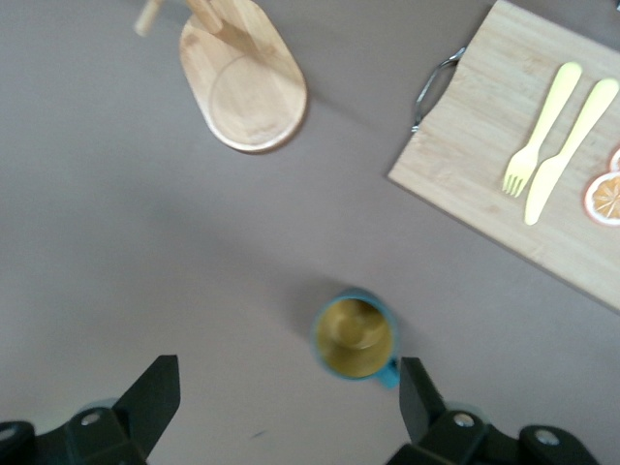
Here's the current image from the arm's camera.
From the fingertips, how far forward (along the gripper axis) is the cup?
A: 20.8 inches
B: 72.5 inches
C: 11.1 inches
D: 38.8 inches
C: 11.1 inches

Relative to the gripper, how far over to the left or right is the cup?
A: left: 2.3 inches
B: right: 2.3 inches
B: right: 2.3 inches

